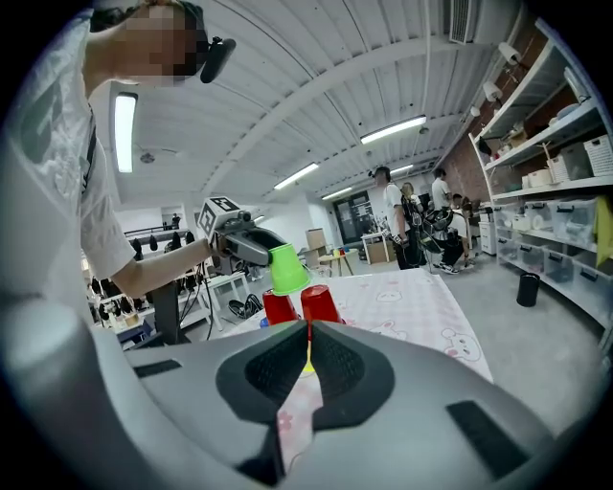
Quick one: is the green plastic cup at (288, 275) under 0.09m wide?
Answer:
yes
i need the depth for the red cup at (280, 310)
Answer:
0.266m
Please estimate the real-world length of the green plastic cup at (288, 275), taking its longest visible dimension.
Answer:
0.078m
What's the z-distance of the green plastic cup at (288, 275) from the camera?
Answer:
0.232m
Estimate the true distance between the green plastic cup at (288, 275) and the red cup at (280, 310).
Answer:
0.087m
